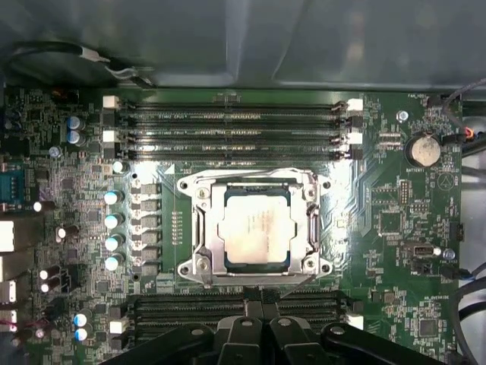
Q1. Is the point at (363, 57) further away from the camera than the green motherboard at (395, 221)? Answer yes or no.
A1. no

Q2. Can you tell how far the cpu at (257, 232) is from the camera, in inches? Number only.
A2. 7.6

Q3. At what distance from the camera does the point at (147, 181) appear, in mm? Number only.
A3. 196

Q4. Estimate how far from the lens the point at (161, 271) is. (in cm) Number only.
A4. 19.9

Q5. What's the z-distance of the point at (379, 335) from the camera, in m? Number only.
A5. 0.208

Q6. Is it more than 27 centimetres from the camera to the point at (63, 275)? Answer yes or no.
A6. no

